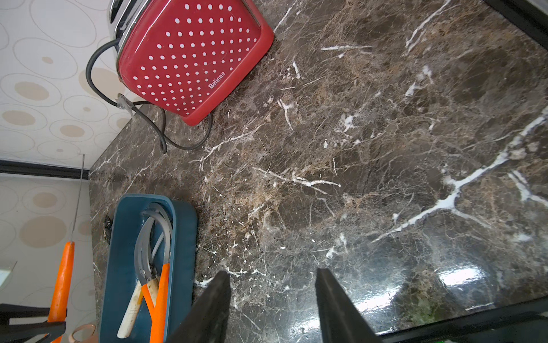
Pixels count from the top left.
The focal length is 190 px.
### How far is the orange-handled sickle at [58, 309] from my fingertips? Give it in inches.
15.8 inches

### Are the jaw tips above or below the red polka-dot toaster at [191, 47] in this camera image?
below

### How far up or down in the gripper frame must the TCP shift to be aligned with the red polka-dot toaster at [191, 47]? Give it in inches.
up: 4.6 inches

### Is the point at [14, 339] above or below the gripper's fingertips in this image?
below

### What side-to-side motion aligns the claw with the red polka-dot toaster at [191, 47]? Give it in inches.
left: 5.6 inches

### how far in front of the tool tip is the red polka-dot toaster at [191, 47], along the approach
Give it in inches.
12.3 inches

